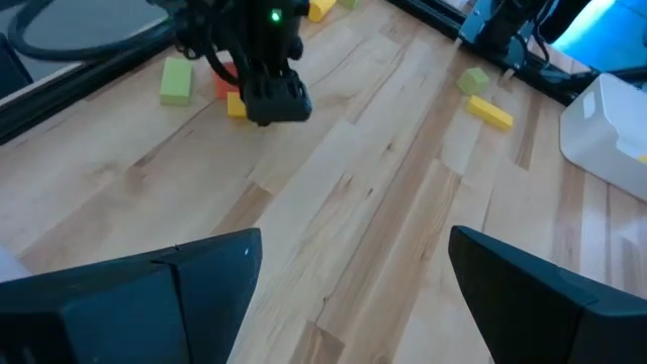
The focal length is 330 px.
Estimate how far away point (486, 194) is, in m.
0.425
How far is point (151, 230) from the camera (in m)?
0.292
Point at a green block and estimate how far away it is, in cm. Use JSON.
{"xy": [176, 76], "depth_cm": 37.0}
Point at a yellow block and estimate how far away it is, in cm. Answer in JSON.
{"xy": [497, 117], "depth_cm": 49.5}
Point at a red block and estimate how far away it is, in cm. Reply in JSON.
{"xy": [220, 92], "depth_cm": 38.6}
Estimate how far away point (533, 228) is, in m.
0.417
